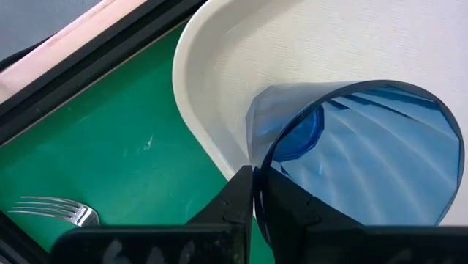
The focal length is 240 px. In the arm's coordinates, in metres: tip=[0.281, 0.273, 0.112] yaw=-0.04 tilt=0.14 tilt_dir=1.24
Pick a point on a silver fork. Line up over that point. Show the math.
Silver fork: pixel (63, 209)
Spot straight below the gripper: (243, 131)
Offset right in the picture ≈ -0.172 m
Offset up in the picture ≈ -0.076 m
Picture right, in the arm's axes = (cos(yaw), sin(yaw)) = (cos(-0.04), sin(-0.04)) = (0.999, -0.040)
Picture up, in the arm's axes = (-sin(yaw), cos(yaw)) = (0.040, 0.999)
Move = offset right × picture right + offset up × picture up = -0.172 × (0.999, -0.040) + (-0.076) × (0.040, 0.999) = (-0.175, -0.069) m
New position = tip + move = (0.281, 0.273) + (-0.175, -0.069) = (0.106, 0.204) m
Length of the move = √((-0.175)² + (-0.069)²) = 0.188 m
Already lined up (within 0.02 m)? 0.188 ≥ 0.02, so no
